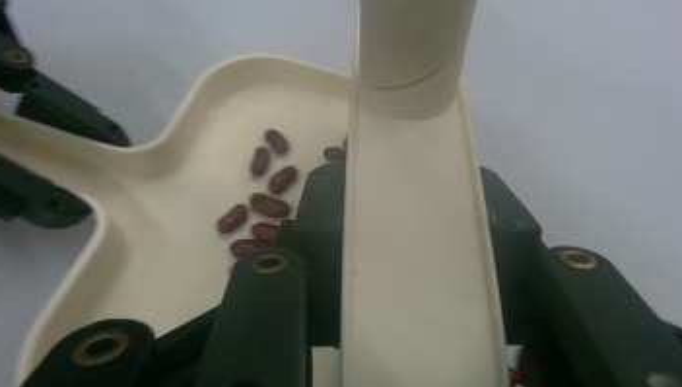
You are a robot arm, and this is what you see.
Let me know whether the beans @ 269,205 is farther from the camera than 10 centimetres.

Yes

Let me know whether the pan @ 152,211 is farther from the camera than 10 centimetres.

Yes

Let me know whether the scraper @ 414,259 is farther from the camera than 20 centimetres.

No

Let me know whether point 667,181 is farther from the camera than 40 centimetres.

No

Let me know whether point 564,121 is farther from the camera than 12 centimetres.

Yes

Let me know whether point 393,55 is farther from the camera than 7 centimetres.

Yes

